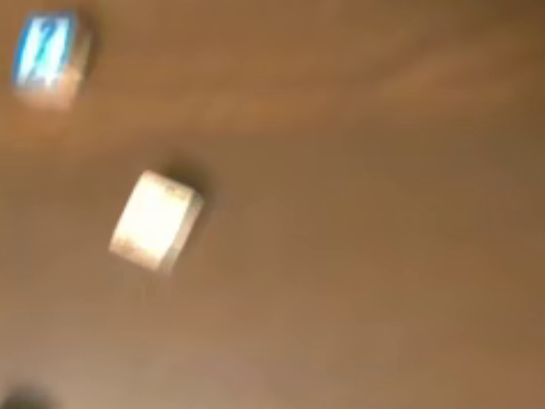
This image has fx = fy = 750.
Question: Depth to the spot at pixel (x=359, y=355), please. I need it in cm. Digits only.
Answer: 38.1

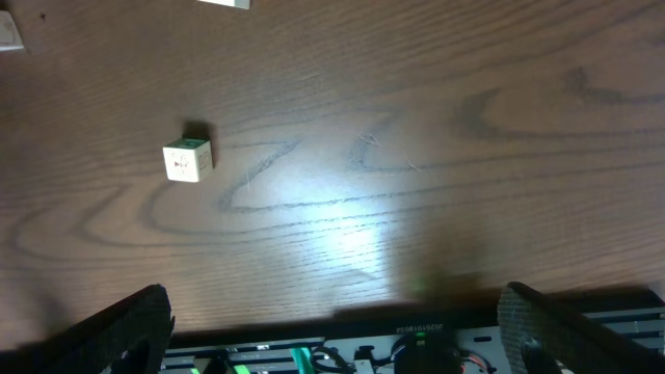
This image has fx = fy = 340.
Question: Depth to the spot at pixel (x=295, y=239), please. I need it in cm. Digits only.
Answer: 33.6

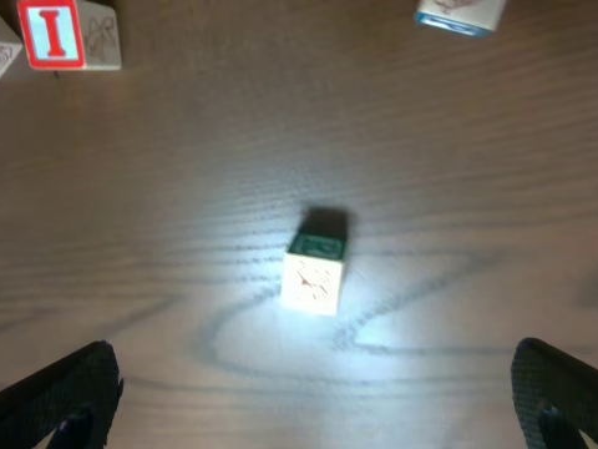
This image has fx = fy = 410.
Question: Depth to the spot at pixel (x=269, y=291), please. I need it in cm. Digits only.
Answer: 24.7

